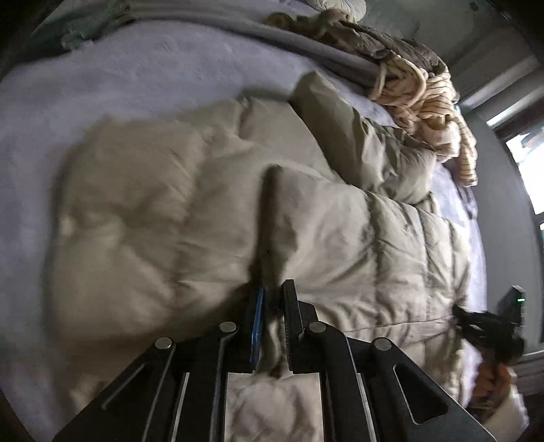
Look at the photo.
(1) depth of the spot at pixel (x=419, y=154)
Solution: The depth is 22.6 cm.
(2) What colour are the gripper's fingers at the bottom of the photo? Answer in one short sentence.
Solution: The gripper's fingers are black.
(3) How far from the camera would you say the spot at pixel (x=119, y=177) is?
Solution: I'd estimate 10.1 cm.
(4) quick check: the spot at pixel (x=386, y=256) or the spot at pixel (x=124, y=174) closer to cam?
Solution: Pretty sure it's the spot at pixel (x=124, y=174).
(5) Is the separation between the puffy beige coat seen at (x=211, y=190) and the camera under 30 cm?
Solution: Yes.
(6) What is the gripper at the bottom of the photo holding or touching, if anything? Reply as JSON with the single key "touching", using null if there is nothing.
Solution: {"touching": "puffy garment"}
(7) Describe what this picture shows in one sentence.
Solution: A black two-fingered gripper reaches onto a puffy greyish-beige jacket spread on a grey surface, with striped tan fabric behind it and another dark gripper at the right edge.
